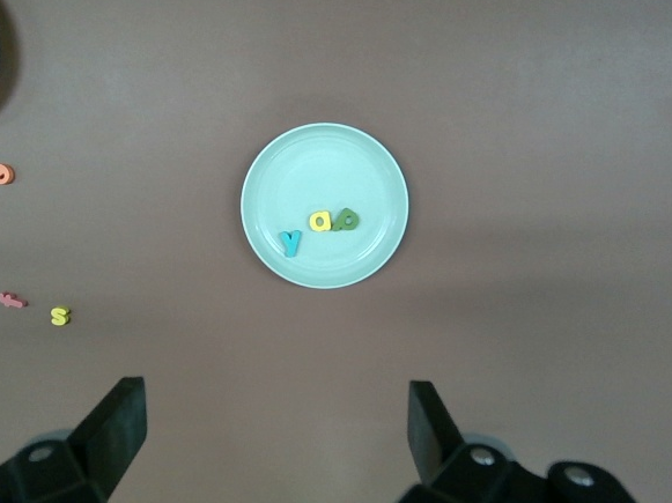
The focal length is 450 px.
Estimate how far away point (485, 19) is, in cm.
51.3
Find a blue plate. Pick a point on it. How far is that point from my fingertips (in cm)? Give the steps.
Where the fingertips would meet: at (281, 390), depth ~ 16.4 cm
Blue plate: at (329, 168), depth ~ 54.3 cm
Ahead = object depth - fingertip depth = 54.3 - 16.4 = 37.9 cm
Right of the fingertips ~ 3.3 cm
Down from the fingertips ~ -13.1 cm
Total distance = sqrt(ahead**2 + right**2 + down**2) = sqrt(37.9**2 + 3.3**2 + (-13.1)**2) = 40.2 cm
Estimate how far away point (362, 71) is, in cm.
52.7
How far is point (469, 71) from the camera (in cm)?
52.4
